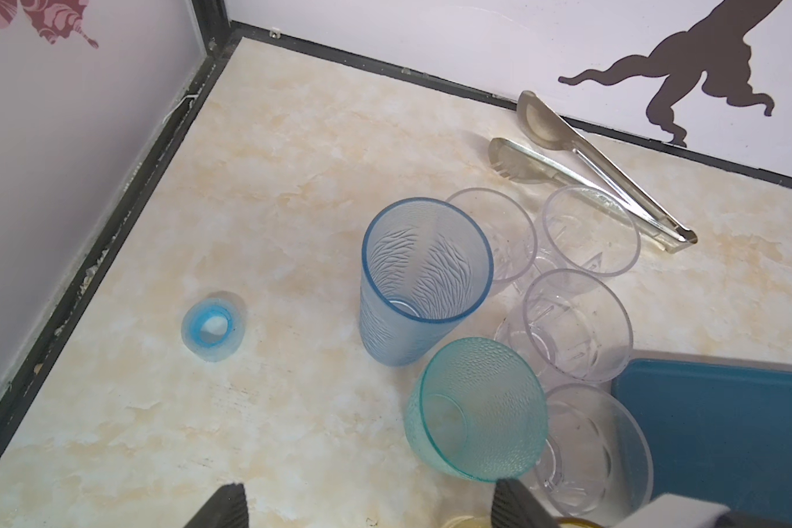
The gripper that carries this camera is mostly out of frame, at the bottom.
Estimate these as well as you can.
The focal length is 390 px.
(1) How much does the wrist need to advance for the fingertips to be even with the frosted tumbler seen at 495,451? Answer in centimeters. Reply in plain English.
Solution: Something like 10.0 centimeters.
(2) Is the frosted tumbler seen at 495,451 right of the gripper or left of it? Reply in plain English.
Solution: Right!
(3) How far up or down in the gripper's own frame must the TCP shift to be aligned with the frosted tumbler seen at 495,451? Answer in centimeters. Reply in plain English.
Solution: You'd move 9.6 centimeters down.
